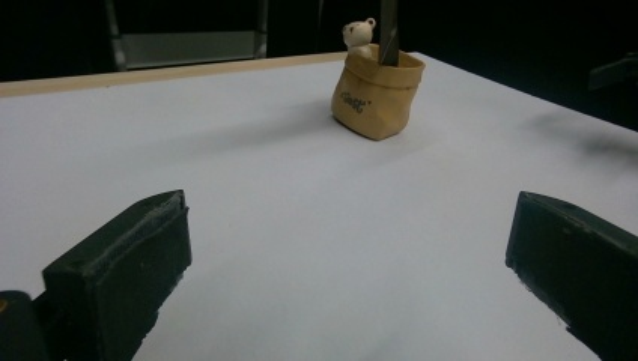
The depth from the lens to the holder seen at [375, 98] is 31 centimetres.
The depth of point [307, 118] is 36 centimetres.
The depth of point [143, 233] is 7 centimetres.
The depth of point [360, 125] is 33 centimetres.
